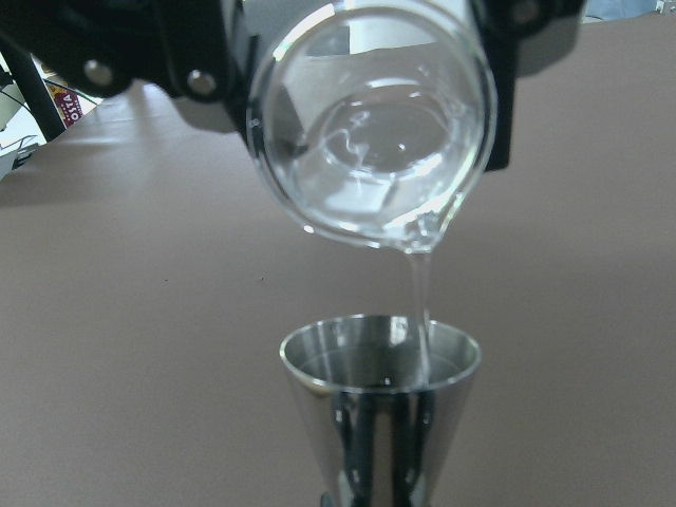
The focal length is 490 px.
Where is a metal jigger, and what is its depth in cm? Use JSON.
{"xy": [380, 411], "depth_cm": 10.9}
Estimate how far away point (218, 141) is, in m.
0.750
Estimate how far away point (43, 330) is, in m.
0.429
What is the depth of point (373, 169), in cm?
12.6
